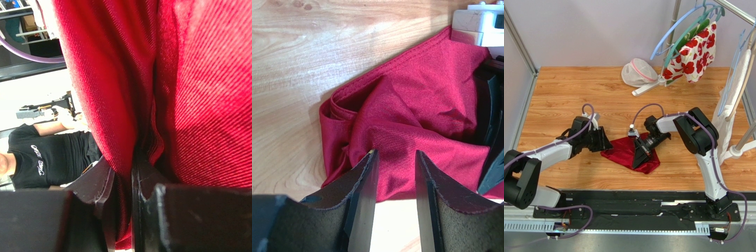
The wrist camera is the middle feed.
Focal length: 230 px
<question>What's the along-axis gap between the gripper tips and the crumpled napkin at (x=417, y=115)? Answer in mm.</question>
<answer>47 mm</answer>
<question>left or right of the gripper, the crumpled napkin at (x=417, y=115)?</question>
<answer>Right</answer>
